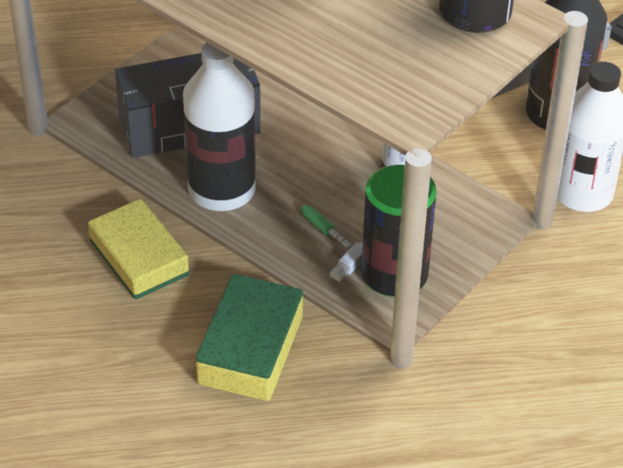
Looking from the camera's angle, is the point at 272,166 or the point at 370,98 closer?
the point at 370,98

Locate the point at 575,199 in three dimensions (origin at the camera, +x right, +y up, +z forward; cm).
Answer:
(26.8, 3.5, 171.8)

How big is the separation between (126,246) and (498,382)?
383mm

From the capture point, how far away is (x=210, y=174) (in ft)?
5.493

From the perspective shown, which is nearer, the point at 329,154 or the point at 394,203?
the point at 394,203

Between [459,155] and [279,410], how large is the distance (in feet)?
1.264

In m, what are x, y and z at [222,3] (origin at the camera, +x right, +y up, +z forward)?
(-0.081, 0.208, 1.530)

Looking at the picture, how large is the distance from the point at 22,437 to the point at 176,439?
138 mm

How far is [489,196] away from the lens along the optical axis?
5.680 feet

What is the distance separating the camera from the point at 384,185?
61.71 inches

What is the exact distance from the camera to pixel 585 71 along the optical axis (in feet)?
5.735

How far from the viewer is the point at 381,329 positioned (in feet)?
5.273

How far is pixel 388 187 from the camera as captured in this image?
5.136 ft

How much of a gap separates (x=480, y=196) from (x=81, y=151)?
418 millimetres

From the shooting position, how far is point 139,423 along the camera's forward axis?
153.5 centimetres

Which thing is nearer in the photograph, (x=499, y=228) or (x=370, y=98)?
(x=370, y=98)

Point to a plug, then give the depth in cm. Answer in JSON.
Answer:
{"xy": [323, 225], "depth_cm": 168.3}

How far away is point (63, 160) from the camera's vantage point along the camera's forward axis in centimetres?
176.6
